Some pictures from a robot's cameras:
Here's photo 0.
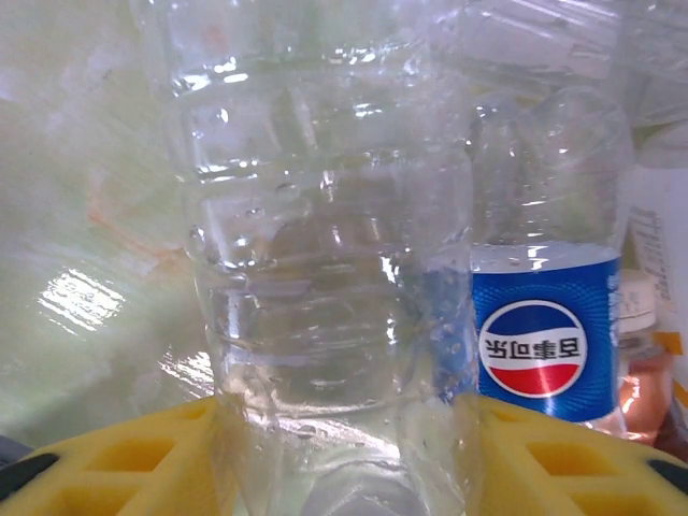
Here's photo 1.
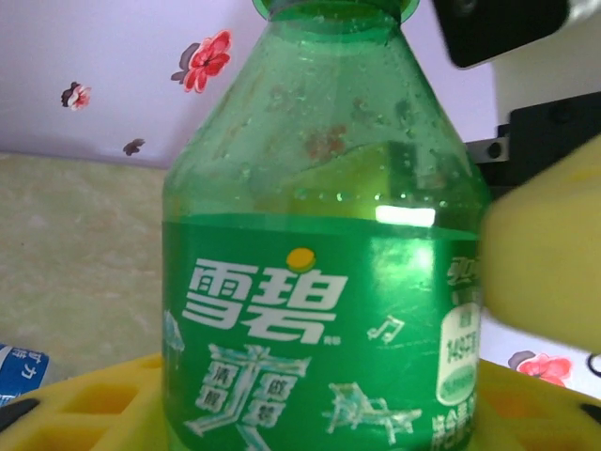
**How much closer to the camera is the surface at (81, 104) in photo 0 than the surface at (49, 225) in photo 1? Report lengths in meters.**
0.34 metres

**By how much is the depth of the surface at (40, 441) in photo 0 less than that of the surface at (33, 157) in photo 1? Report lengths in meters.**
0.38 metres

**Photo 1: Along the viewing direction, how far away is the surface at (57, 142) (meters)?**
0.55 metres

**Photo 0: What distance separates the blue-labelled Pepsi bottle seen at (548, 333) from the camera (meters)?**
0.11 metres

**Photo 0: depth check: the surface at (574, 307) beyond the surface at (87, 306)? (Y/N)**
N

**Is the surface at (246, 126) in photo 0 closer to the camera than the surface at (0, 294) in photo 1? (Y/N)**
Y

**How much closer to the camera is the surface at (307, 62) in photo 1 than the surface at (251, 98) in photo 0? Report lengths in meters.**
0.07 metres

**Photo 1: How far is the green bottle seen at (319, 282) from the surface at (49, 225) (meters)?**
0.52 metres

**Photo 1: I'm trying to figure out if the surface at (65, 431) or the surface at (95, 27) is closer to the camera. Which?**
The surface at (65, 431)

